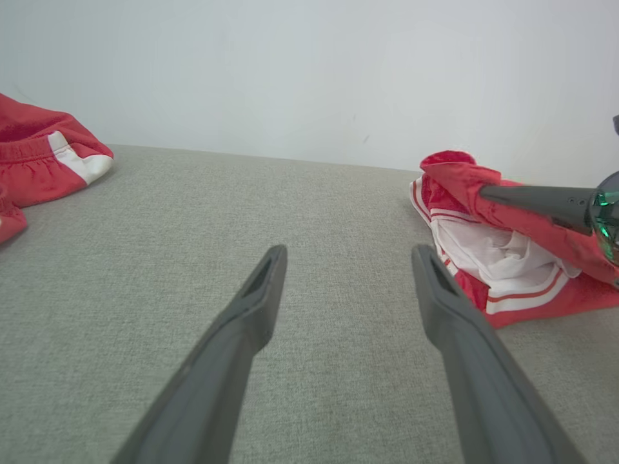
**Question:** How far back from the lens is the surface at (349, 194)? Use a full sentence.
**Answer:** Seen from the camera, the surface at (349, 194) lies at a depth of 34.2 cm.

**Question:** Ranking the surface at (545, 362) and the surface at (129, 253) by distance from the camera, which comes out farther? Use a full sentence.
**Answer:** Of the two, the surface at (545, 362) and the surface at (129, 253), the farther is the surface at (129, 253).

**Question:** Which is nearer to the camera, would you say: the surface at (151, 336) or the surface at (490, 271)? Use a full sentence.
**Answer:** Comparing how far the surface at (151, 336) and the surface at (490, 271) are from the camera, the nearer is the surface at (151, 336).

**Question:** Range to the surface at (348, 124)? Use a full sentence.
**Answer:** The range from the camera to the surface at (348, 124) is 58.6 cm.

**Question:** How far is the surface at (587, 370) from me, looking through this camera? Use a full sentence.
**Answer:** The camera sees the surface at (587, 370) at a depth of 18.8 cm.

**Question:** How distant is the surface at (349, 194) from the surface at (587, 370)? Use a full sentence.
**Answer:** The real-world distance between the surface at (587, 370) and the surface at (349, 194) is approximately 24.6 cm.

